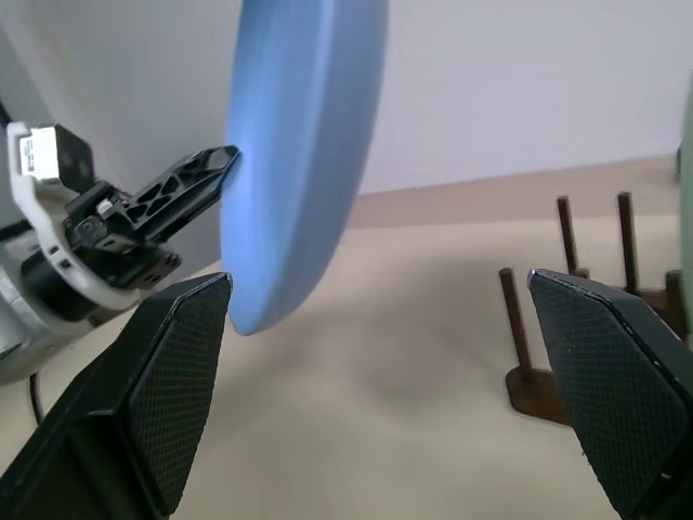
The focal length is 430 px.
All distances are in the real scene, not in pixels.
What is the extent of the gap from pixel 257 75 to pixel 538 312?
25.2 centimetres

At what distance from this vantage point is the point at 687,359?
0.062 meters

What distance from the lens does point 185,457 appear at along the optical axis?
2.81 inches

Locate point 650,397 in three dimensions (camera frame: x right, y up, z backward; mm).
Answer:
(46, -21, -63)

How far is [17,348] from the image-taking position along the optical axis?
9.65 inches

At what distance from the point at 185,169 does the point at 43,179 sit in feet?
0.267

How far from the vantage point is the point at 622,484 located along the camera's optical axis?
2.72 inches

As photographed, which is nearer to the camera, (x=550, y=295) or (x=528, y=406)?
(x=550, y=295)

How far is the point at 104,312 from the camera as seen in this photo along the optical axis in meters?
0.272

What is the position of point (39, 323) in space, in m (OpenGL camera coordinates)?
(-0.174, -0.037, -0.243)

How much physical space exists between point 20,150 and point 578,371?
0.307 m

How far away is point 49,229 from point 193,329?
21.9cm

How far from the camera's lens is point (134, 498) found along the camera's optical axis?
0.061 meters

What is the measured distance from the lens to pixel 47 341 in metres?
0.251

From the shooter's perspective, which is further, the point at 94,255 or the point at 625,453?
the point at 94,255

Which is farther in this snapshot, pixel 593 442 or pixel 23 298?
pixel 23 298

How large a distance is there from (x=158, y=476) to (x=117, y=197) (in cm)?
24.0

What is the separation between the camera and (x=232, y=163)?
0.920ft

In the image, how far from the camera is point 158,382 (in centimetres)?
6.5

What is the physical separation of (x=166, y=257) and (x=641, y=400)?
0.890 ft

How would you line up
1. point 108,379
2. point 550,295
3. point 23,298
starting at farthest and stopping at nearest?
point 23,298 > point 550,295 > point 108,379

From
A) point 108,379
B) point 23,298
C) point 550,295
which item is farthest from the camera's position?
point 23,298

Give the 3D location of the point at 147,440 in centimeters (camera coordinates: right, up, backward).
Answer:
(-2.8, -2.6, -6.1)
